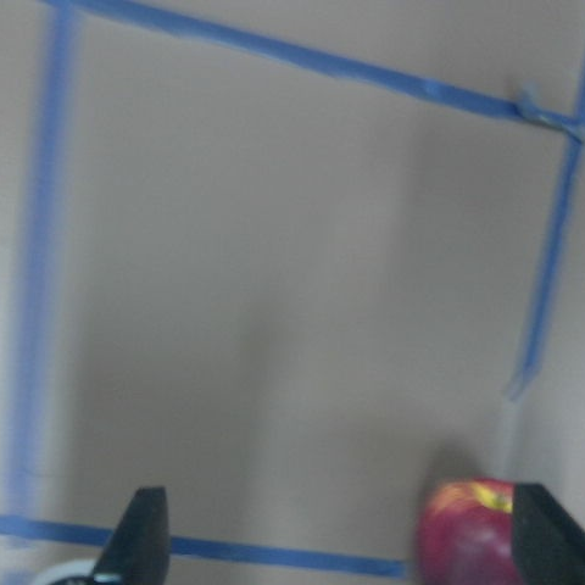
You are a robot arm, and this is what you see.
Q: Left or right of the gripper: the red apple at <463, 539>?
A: Hmm, right.
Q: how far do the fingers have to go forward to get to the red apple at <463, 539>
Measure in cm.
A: Around 10.2 cm forward.
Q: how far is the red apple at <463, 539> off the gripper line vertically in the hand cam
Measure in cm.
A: Target offset 7.1 cm down.
